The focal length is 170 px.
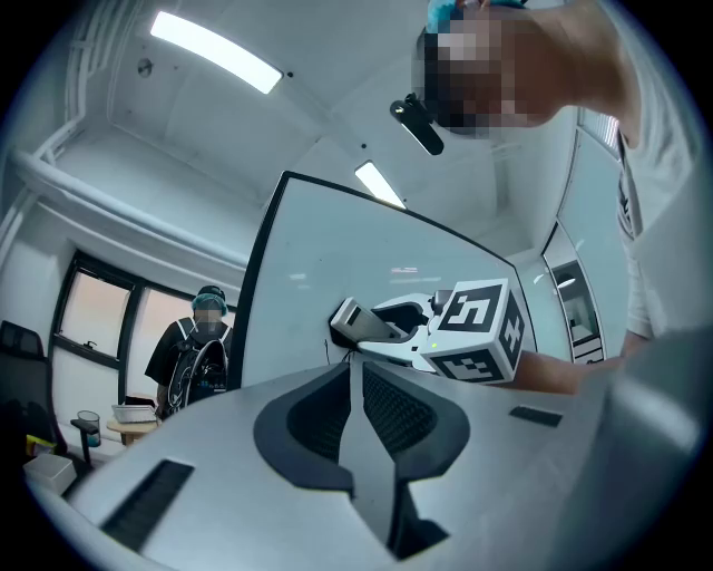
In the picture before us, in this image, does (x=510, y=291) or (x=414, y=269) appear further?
(x=414, y=269)

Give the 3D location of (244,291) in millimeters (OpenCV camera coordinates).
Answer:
(-168, 11, 226)

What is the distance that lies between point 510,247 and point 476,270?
3.071 metres

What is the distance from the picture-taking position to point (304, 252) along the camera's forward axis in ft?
0.960

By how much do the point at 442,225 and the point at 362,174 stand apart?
126.4 cm

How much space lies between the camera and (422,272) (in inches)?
15.64

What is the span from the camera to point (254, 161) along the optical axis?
5.082ft

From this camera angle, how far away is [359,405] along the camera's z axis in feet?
0.748

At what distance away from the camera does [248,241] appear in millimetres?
1774

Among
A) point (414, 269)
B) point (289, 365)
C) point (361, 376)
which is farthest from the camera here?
point (414, 269)

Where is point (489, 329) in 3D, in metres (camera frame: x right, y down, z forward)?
(0.096, 0.033, 0.101)

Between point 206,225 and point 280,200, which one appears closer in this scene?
point 280,200

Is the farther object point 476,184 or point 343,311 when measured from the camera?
point 476,184

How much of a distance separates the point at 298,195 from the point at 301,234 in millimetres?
109

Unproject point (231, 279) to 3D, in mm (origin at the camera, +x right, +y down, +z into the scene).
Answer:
(-1883, -73, 2194)

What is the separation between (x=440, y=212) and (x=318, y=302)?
301.9 cm

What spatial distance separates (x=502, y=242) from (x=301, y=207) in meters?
3.631

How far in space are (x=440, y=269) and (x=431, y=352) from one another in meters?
0.362

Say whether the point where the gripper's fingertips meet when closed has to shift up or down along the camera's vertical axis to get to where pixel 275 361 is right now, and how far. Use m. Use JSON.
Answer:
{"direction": "down", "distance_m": 0.056}

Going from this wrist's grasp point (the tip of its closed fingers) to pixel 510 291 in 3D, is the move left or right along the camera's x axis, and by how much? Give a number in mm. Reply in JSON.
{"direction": "right", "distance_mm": 124}

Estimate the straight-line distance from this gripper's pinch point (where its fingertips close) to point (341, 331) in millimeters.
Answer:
134

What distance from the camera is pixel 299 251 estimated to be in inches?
11.37

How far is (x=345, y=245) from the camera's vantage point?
13.21 inches

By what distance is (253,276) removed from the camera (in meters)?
0.239

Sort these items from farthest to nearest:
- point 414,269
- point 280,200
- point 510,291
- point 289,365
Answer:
point 414,269 → point 280,200 → point 289,365 → point 510,291

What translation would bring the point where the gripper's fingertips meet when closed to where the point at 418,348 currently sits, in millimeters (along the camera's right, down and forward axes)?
(63, 21, 70)

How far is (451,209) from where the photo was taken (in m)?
2.489
